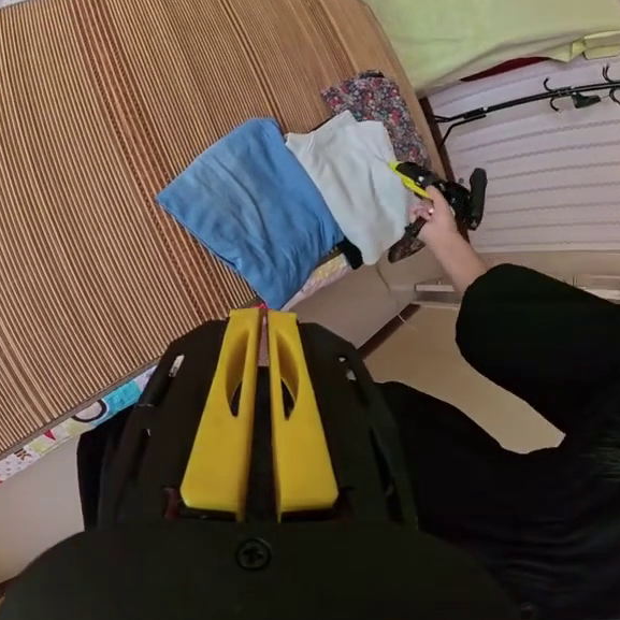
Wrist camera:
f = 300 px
Q1. Checking: how far is point (262,222) from my camera right now?
A1. 57.3 cm.

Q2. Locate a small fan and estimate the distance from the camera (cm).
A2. No small fan in view, so I can't say.

